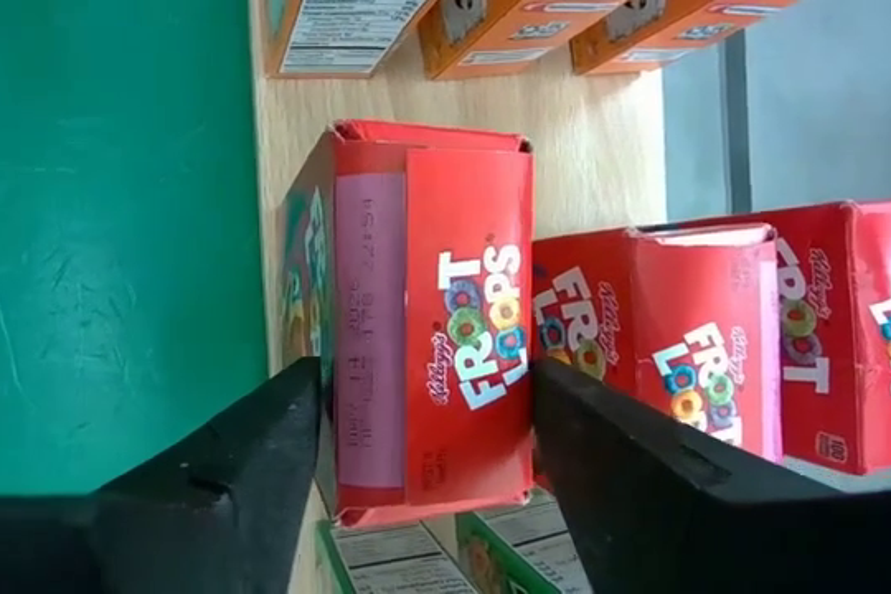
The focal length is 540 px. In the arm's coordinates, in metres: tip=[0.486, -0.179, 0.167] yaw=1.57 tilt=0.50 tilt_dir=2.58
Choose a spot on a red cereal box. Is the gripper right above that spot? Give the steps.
Red cereal box: pixel (424, 314)
Where the gripper would land: (438, 388)
Error right in the image ≈ -0.008 m
Error up in the image ≈ 0.015 m
Image right, in the arm's axes = (cos(yaw), sin(yaw)) = (cos(1.57), sin(1.57)) = (0.001, 1.000)
Image up, in the arm's axes = (-sin(yaw), cos(yaw)) = (-1.000, 0.001)
Move = error right × image right + error up × image up = -0.008 × (0.001, 1.000) + 0.015 × (-1.000, 0.001) = (-0.015, -0.008) m
Target = tip + move = (0.486, -0.179) + (-0.015, -0.008) = (0.471, -0.187) m
Distance to move = √((-0.015)² + (-0.008)²) = 0.017 m
Lined up (within 0.02 m)? 0.017 < 0.02, so yes
